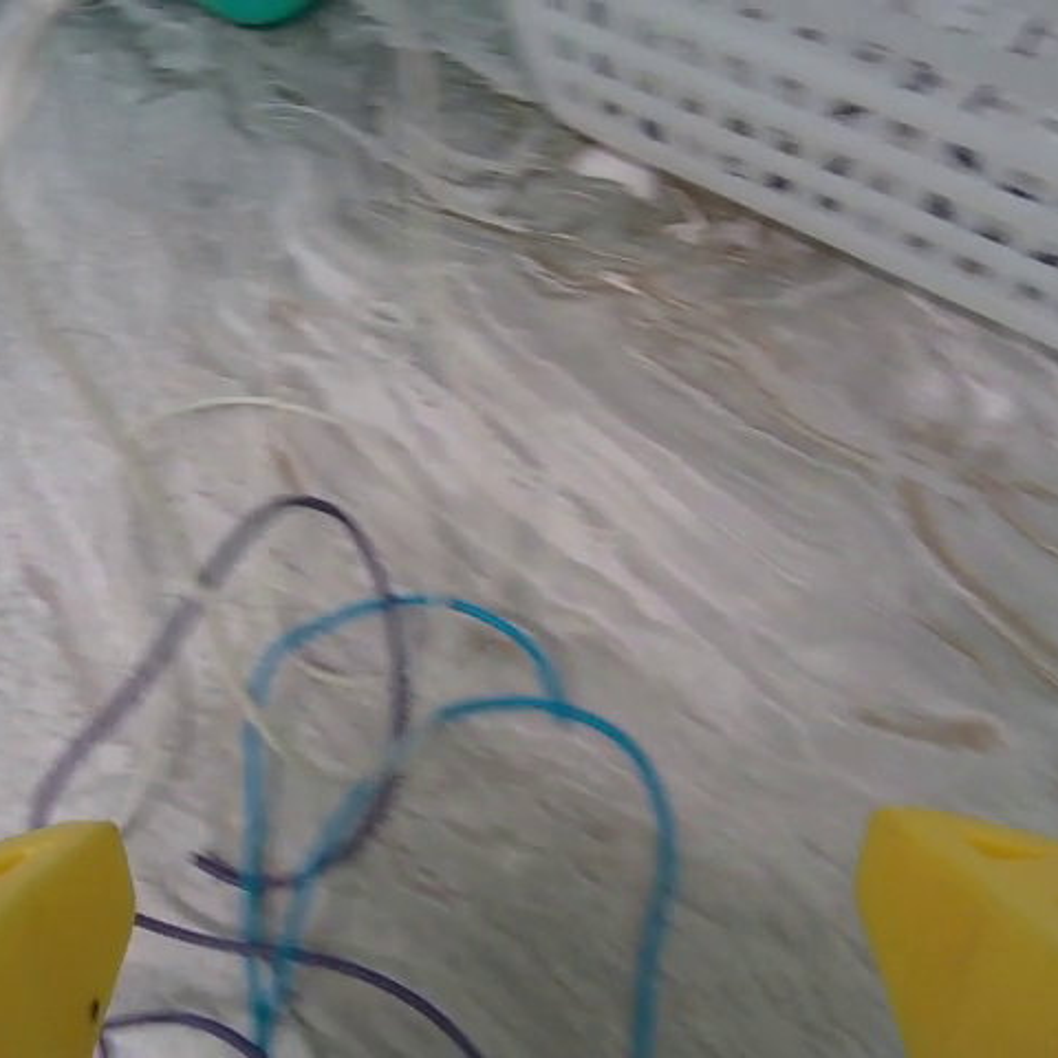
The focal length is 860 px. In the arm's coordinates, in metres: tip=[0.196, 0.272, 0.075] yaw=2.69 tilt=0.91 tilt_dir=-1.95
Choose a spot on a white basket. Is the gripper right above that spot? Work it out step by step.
White basket: at (988, 148)
Where the gripper would land: (527, 894)
Offset right in the picture ≈ 0.082 m
Offset up in the picture ≈ 0.105 m
Picture right, in the arm's axes = (cos(yaw), sin(yaw)) = (cos(2.69), sin(2.69)) = (-0.900, 0.436)
Picture up, in the arm's axes = (-sin(yaw), cos(yaw)) = (-0.436, -0.900)
Move = offset right · picture right + offset up · picture up = 0.082 · (-0.900, 0.436) + 0.105 · (-0.436, -0.900) = (-0.120, -0.059) m
Goal = tip + move = (0.196, 0.272) + (-0.120, -0.059) = (0.076, 0.213) m
Distance to move = √((-0.120)² + (-0.059)²) = 0.134 m
Lined up (within 0.02 m)? 0.134 ≥ 0.02, so no
